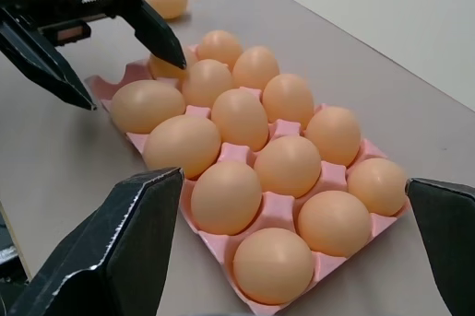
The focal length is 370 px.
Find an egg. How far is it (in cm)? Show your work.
Pixel: (273, 259)
Edges: (245, 238), (300, 293)
Apparent size = sqrt((300 - 245)**2 + (293 - 238)**2) = 78 px
Real size ~ 3.9 cm
Depth = focal length * real size / apparent size = 370 * 3.9 / 78 = 18.5 cm
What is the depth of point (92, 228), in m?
0.063
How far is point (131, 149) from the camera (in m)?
0.277
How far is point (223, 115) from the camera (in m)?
0.246
